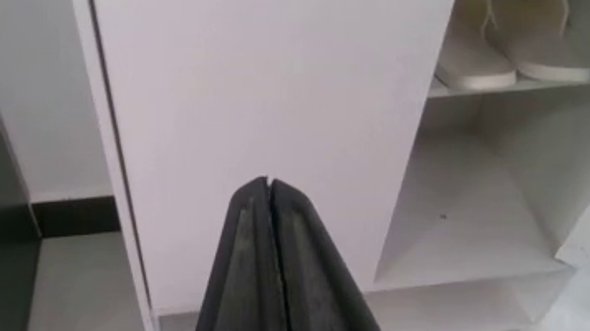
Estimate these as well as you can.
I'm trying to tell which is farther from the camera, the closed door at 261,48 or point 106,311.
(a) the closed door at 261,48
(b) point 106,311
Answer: b
